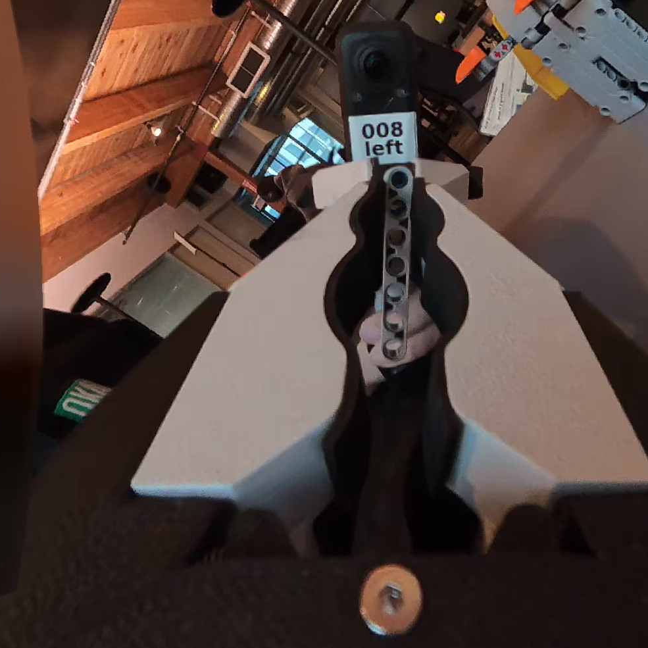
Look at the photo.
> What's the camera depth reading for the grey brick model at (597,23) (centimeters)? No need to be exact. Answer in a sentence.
The depth of the grey brick model at (597,23) is 24 cm.
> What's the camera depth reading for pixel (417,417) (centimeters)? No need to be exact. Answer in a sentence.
The depth of pixel (417,417) is 26 cm.
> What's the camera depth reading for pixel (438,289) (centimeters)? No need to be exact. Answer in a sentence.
The depth of pixel (438,289) is 10 cm.
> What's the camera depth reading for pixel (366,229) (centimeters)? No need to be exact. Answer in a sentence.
The depth of pixel (366,229) is 12 cm.
